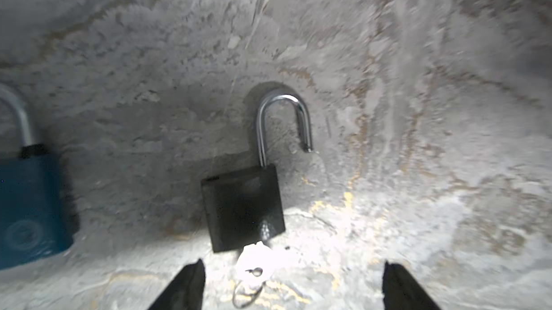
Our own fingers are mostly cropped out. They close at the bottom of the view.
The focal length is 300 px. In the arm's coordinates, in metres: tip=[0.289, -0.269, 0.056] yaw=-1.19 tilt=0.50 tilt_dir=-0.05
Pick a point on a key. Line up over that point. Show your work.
Key: at (254, 261)
Going straight down, the gripper lands at: (274, 242)
Gap right in the picture: about -0.007 m
Gap up in the picture: about -0.012 m
Picture right, in the arm's axes = (cos(yaw), sin(yaw)) = (cos(-1.19), sin(-1.19)) = (0.372, -0.928)
Picture up, in the arm's axes = (-sin(yaw), cos(yaw)) = (0.928, 0.372)
Move = gap right * picture right + gap up * picture up = -0.007 * (0.372, -0.928) + (-0.012) * (0.928, 0.372) = (-0.014, 0.002) m
New position = tip + move = (0.289, -0.269) + (-0.014, 0.002) = (0.275, -0.267) m
Distance to move = sqrt((-0.014)^2 + 0.002^2) = 0.014 m
Lined up to begin with (within 0.02 m)? 0.014 < 0.02, so yes
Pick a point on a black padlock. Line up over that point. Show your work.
Black padlock: at (243, 211)
Going straight down, the gripper lands at: (274, 242)
Gap right in the picture: about -0.013 m
Gap up in the picture: about 0.014 m
Picture right, in the arm's axes = (cos(yaw), sin(yaw)) = (cos(-1.19), sin(-1.19)) = (0.372, -0.928)
Picture up, in the arm's axes = (-sin(yaw), cos(yaw)) = (0.928, 0.372)
Move = gap right * picture right + gap up * picture up = -0.013 * (0.372, -0.928) + 0.014 * (0.928, 0.372) = (0.008, 0.017) m
New position = tip + move = (0.289, -0.269) + (0.008, 0.017) = (0.297, -0.252) m
Distance to move = sqrt(0.008^2 + 0.017^2) = 0.019 m
Lined up to begin with (within 0.02 m)? 0.019 < 0.02, so yes
